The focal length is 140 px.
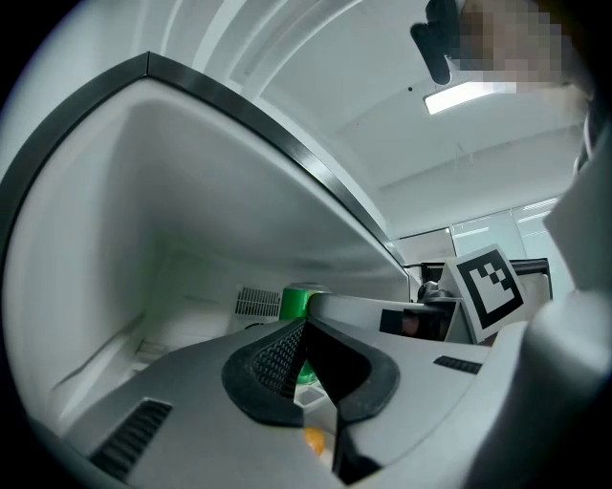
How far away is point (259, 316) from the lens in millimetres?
241

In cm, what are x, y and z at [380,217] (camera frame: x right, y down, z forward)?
(106.7, -41.2, 194.2)

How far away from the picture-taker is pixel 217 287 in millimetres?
202

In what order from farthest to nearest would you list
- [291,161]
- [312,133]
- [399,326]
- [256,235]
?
[312,133] → [256,235] → [399,326] → [291,161]

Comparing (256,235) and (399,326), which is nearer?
(399,326)

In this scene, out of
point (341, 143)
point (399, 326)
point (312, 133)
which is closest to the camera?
point (399, 326)

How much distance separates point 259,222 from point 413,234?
2673 millimetres

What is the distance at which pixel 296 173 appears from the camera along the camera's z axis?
0.064 metres

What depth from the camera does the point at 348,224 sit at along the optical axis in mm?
95

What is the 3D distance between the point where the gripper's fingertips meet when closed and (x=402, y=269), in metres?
0.179

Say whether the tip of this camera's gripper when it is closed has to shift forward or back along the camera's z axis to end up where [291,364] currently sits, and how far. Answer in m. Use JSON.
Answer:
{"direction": "back", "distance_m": 0.030}

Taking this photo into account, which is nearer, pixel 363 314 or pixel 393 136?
pixel 363 314

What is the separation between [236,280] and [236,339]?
0.179m

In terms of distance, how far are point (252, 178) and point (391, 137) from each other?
2.537 metres

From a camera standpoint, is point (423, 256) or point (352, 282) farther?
point (423, 256)

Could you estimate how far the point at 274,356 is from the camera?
0.067m

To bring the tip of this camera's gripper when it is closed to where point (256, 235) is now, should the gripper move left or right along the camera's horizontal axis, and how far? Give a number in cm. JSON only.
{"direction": "left", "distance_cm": 5.0}

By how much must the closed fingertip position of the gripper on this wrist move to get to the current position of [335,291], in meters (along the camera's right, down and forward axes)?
(0.060, 0.058, 0.223)

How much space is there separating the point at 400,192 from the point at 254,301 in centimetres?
299.6

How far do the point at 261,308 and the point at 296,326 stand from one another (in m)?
0.185

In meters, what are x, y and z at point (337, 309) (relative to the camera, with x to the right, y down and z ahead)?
(0.024, 0.051, 0.106)

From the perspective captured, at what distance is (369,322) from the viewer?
0.092 metres

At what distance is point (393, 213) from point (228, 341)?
2.906 m

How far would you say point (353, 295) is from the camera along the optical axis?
0.994ft

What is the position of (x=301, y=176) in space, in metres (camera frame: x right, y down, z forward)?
(-0.002, -0.034, 0.066)

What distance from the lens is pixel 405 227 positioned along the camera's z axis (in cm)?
217.8

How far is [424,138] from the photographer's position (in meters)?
1.455
